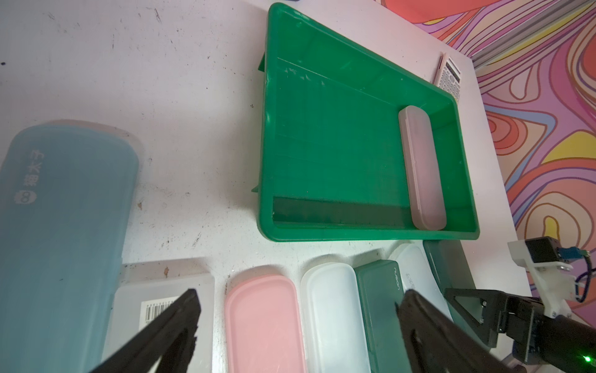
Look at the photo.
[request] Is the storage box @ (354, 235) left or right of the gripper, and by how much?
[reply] right by 2.4 in
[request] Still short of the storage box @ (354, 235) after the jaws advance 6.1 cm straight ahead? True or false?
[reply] true
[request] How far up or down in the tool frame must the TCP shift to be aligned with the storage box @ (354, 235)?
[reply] down by 2.3 in
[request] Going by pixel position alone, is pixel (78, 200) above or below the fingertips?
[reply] above
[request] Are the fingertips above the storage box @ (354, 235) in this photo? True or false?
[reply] false
